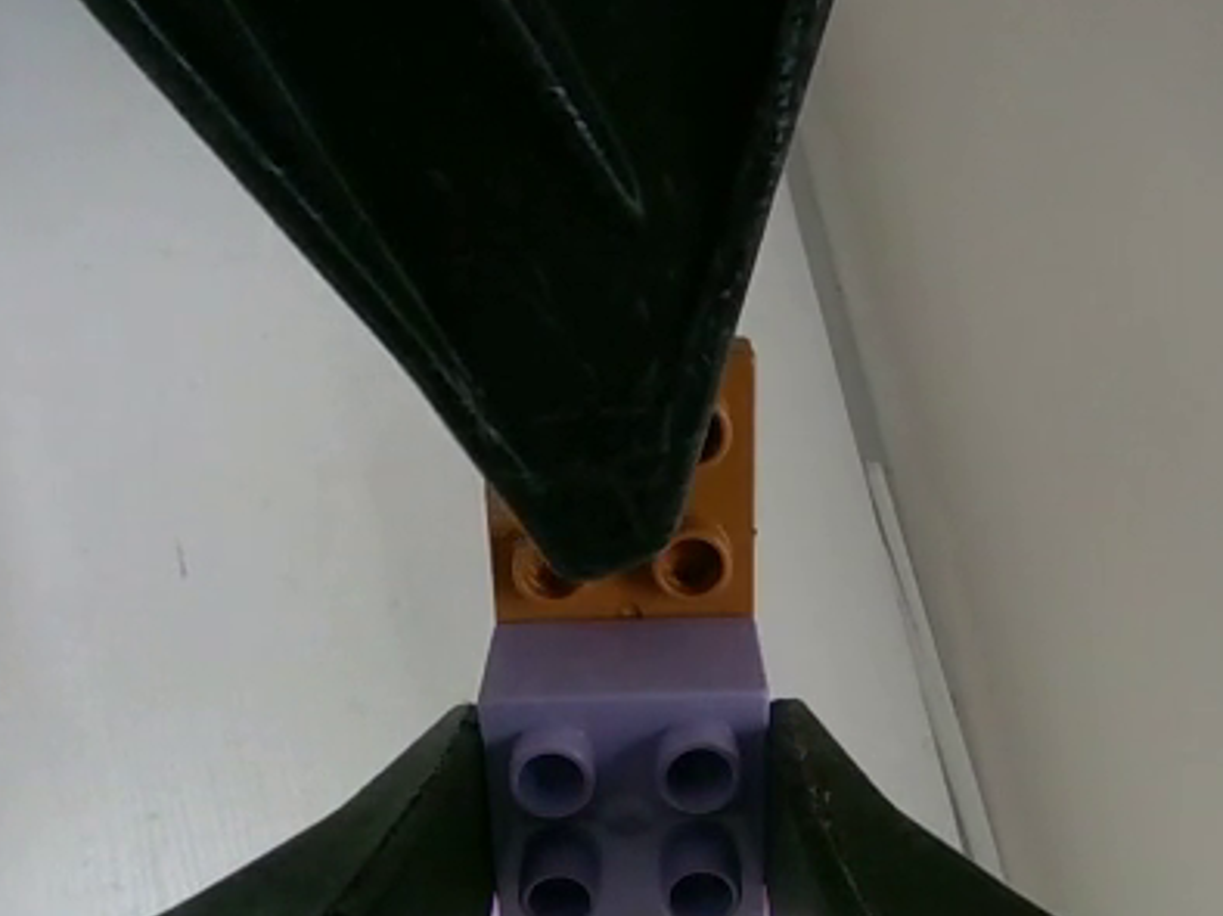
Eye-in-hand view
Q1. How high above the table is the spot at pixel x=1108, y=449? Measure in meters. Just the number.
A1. 0.090

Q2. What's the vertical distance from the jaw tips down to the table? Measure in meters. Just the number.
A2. 0.232

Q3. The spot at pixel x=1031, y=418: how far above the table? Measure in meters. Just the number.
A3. 0.060

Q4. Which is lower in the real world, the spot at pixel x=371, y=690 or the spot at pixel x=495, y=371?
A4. spot at pixel x=371, y=690

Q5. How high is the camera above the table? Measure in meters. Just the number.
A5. 0.359

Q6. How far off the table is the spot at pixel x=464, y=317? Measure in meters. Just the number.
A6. 0.270

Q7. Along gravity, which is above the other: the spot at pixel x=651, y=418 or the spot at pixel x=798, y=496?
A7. spot at pixel x=651, y=418

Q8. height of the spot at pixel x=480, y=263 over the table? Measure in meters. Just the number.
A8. 0.273

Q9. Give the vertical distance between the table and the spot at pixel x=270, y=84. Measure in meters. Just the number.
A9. 0.279

